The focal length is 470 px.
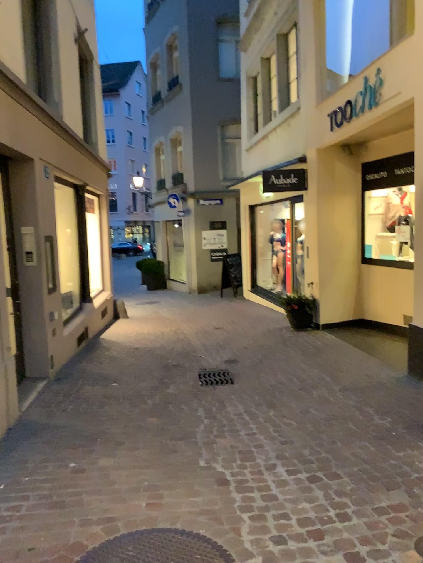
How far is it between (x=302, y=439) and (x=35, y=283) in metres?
2.62

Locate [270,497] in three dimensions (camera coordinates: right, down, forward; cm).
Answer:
(33, 122, 256)

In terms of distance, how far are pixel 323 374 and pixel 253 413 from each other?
1.17 metres

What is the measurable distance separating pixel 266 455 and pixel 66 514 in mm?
1303

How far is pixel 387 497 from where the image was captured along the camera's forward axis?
2.51m

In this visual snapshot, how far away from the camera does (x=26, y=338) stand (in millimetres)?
4141

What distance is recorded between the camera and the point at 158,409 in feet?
13.2

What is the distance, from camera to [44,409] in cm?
400

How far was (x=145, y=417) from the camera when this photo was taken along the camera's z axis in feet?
12.5

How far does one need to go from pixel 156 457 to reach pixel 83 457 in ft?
1.58

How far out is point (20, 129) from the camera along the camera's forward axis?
172 inches

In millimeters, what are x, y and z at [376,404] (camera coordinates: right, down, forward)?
(1376, 1073, 3873)

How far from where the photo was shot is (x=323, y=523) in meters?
2.30

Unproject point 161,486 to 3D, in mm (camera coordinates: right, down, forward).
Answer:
(-288, 1221, 2705)

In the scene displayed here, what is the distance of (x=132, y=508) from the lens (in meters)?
2.47

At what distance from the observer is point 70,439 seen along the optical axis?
3377mm
